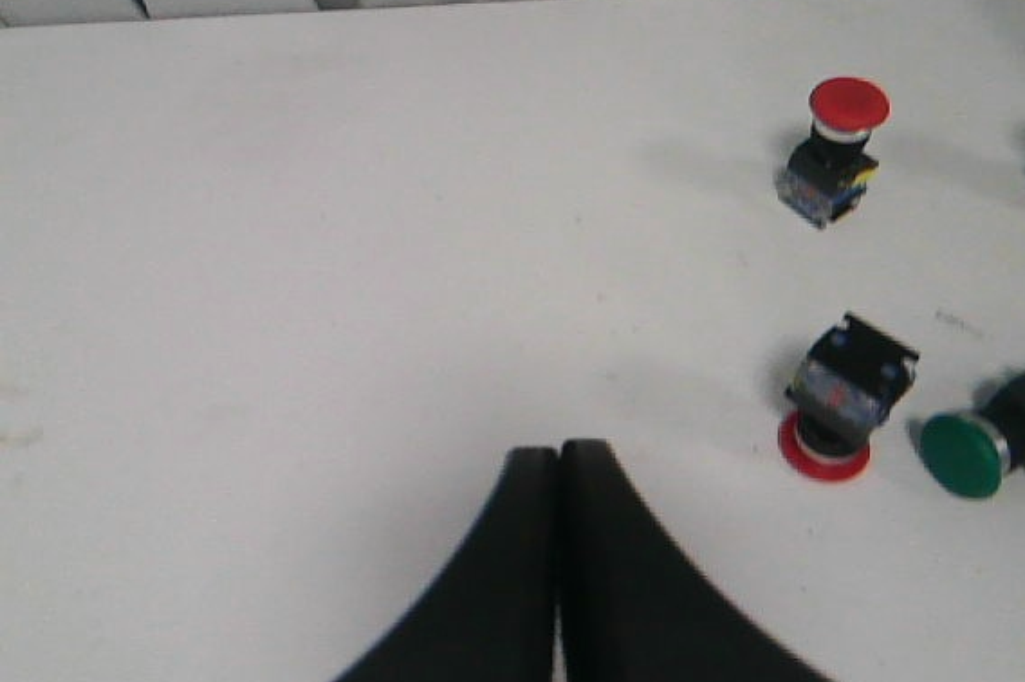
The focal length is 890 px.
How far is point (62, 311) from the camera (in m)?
0.446
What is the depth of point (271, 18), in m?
0.598
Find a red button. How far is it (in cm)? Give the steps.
Location: (849, 103)
Edge pixels: (811, 105), (888, 105)
Apparent span = 888 - 811 = 77 px
True span ~ 3.5 cm
Depth = focal length * true span / apparent span = 890 * 3.5 / 77 = 40.5 cm
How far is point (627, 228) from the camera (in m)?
0.489
